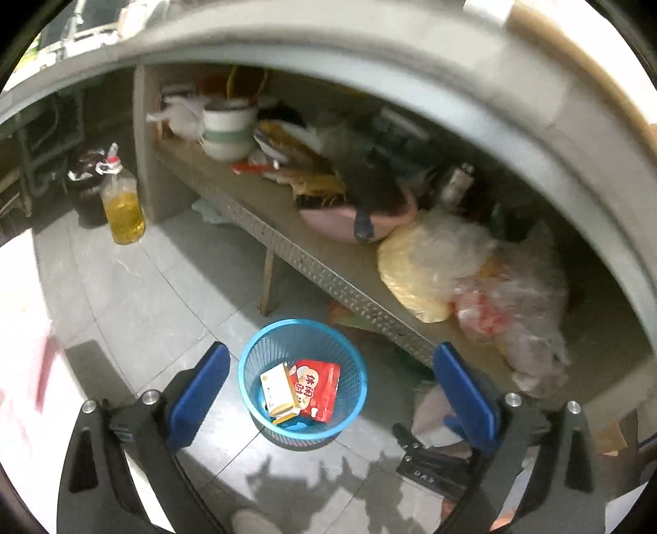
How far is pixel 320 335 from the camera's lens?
0.537 metres

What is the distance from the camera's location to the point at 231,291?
773mm

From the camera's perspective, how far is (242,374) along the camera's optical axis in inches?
16.17

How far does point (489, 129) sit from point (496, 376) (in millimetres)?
416

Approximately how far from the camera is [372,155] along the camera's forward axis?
56.8cm

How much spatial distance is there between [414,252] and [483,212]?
1.018 feet

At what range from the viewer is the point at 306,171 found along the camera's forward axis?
0.405 metres

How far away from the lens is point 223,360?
0.102m

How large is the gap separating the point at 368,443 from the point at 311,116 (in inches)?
40.75

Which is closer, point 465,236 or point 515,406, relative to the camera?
point 515,406

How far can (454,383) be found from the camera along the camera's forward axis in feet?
0.286

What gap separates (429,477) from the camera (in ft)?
0.554

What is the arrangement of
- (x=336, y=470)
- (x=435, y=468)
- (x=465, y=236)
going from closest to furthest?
(x=435, y=468)
(x=465, y=236)
(x=336, y=470)

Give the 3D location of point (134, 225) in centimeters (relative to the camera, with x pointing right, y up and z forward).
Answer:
(-75.6, 19.8, 75.2)

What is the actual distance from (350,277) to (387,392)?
446 millimetres

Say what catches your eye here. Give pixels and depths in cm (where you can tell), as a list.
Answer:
- perforated shelf (328, 279): 45.5 cm
- blue mesh basket (255, 357)
- pink basin (340, 226): 44.0 cm
- red snack pouch (316, 388): 51.0 cm

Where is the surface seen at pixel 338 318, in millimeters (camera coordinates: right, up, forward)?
(25, -109, 655)

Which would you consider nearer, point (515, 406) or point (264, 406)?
point (515, 406)
